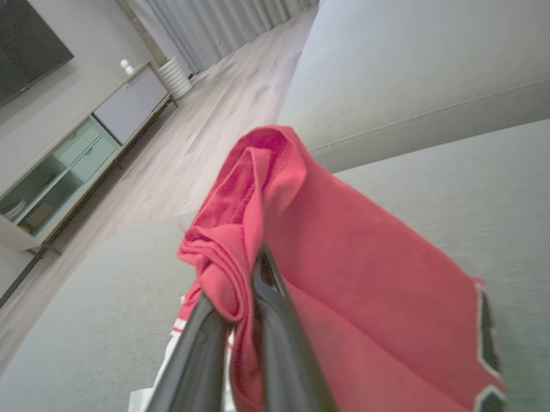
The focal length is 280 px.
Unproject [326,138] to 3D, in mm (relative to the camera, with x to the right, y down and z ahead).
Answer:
(84, -110, 489)

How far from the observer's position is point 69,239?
5.897ft

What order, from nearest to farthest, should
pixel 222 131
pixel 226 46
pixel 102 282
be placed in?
pixel 102 282, pixel 222 131, pixel 226 46

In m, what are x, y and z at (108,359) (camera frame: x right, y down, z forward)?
(-0.191, 0.177, 0.289)

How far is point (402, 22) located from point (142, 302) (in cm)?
68.7

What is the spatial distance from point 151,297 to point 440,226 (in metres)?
0.32

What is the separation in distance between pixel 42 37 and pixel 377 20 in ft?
8.61

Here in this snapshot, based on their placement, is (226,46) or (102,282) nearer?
(102,282)

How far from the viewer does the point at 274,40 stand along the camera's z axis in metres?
2.76

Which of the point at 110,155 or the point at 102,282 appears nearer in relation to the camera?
the point at 102,282

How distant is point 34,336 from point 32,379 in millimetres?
119

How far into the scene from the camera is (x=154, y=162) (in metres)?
2.01

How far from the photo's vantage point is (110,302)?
0.37 m

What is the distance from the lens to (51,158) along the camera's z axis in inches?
68.47

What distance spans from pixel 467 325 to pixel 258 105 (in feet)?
5.83

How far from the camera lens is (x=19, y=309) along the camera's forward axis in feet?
4.75

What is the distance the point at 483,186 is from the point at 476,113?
20.5cm

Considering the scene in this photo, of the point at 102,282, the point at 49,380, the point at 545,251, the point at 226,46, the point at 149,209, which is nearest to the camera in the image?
the point at 545,251

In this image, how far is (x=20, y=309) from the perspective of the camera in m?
1.43

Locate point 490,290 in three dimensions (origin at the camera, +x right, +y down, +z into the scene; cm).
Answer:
(13.4, 5.3, 18.4)

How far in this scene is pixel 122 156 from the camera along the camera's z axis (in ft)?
8.65

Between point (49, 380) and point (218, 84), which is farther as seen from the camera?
point (218, 84)

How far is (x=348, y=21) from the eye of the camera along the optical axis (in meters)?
0.79
